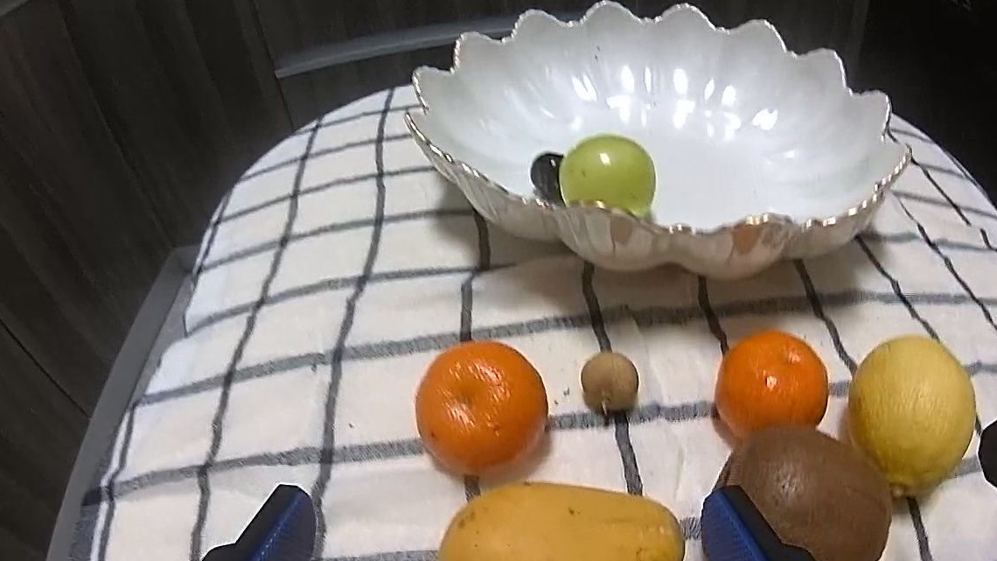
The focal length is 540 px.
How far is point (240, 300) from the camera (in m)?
0.278
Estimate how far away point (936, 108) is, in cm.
53.6
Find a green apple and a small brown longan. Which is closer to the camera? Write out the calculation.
Green apple: pixel (605, 175), depth ≈ 23.9 cm
Small brown longan: pixel (609, 381), depth ≈ 20.2 cm
Depths: 20.2 < 23.9
Closer: small brown longan
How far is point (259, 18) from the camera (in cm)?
67.1
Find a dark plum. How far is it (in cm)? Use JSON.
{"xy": [545, 171], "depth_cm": 28.0}
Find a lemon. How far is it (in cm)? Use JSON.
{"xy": [912, 413], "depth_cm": 14.5}
